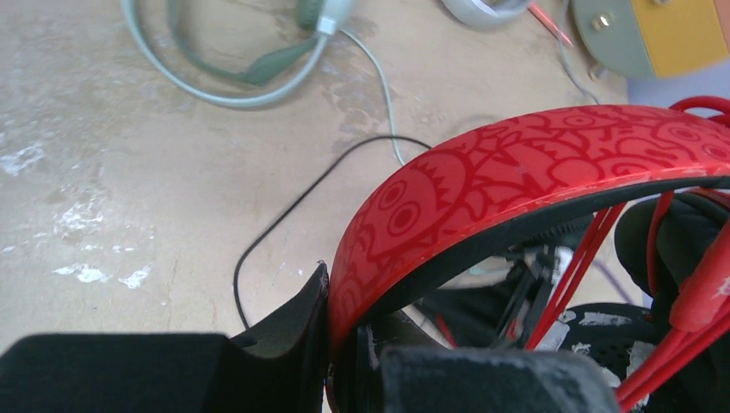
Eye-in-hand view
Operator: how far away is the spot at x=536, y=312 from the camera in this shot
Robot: 32.6 cm, roughly.
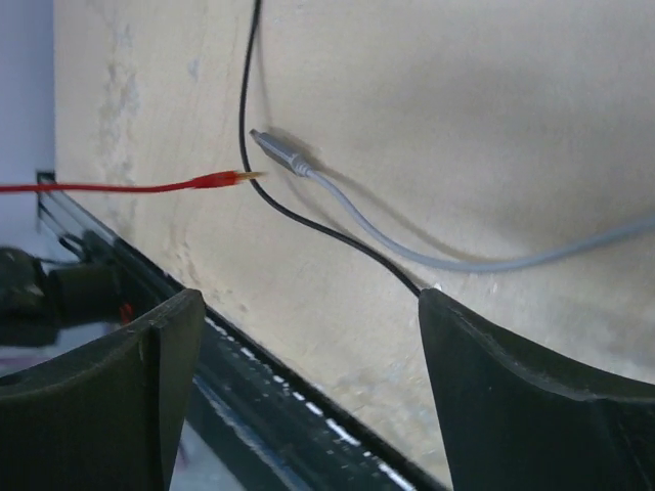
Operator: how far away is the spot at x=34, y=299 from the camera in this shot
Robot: 37.4 cm, roughly.
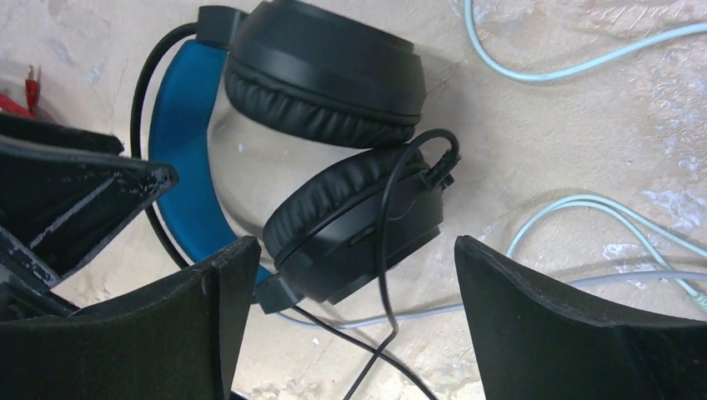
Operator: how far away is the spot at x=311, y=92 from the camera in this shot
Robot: 14.6 cm, roughly.
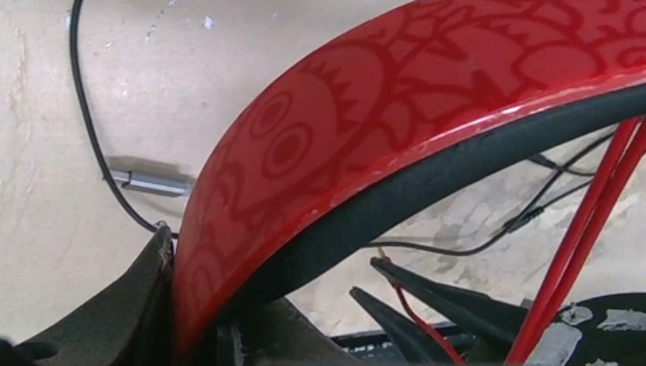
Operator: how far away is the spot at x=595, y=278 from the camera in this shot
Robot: 61.3 cm, roughly.
